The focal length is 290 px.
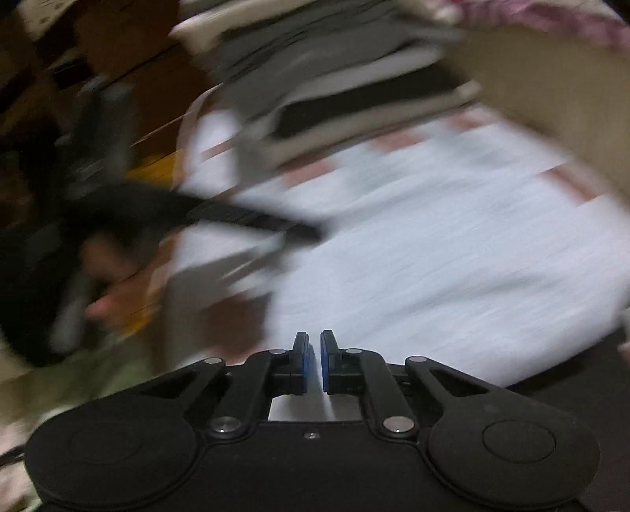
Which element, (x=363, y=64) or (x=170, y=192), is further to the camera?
(x=363, y=64)

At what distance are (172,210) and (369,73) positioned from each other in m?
0.31

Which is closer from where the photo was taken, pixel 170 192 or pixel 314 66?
pixel 170 192

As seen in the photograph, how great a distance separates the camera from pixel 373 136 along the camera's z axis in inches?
14.70

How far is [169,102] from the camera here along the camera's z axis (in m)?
0.59

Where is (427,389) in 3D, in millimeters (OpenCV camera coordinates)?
(33, 31, 71)

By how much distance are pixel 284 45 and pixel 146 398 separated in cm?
35.4

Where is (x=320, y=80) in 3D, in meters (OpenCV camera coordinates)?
(0.017, -0.228, 0.296)

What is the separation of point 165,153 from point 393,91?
61.0 centimetres

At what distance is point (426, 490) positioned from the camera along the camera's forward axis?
38mm

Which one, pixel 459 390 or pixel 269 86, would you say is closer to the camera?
pixel 459 390

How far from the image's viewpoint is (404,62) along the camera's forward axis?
303 mm

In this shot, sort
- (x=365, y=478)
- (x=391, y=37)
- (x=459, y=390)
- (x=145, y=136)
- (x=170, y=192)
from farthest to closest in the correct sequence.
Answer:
(x=145, y=136)
(x=391, y=37)
(x=170, y=192)
(x=459, y=390)
(x=365, y=478)

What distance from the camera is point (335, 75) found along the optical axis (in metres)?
0.30

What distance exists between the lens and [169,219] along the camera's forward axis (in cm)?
14.4

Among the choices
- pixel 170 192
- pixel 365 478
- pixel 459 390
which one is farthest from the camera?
pixel 170 192

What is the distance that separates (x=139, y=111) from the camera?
0.58m

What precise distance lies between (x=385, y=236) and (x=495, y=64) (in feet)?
1.38

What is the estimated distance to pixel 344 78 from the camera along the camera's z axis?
11.90 inches

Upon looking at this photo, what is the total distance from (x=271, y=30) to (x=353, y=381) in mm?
346

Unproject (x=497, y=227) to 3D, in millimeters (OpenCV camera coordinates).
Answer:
(171, -42, 223)

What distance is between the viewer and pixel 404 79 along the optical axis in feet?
1.06

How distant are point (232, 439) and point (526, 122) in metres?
0.54
